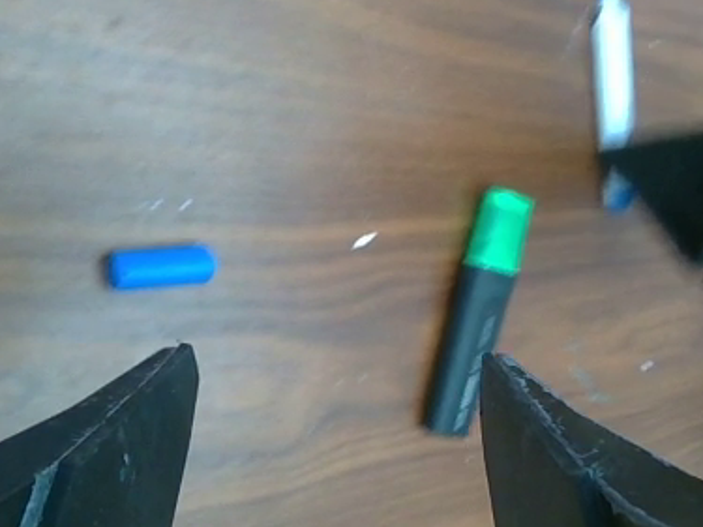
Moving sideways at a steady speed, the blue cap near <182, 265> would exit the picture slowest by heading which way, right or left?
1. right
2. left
1.
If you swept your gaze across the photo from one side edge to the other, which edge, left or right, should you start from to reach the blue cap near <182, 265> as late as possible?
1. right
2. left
1.
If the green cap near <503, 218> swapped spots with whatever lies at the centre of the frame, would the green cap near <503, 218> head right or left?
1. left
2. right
1.
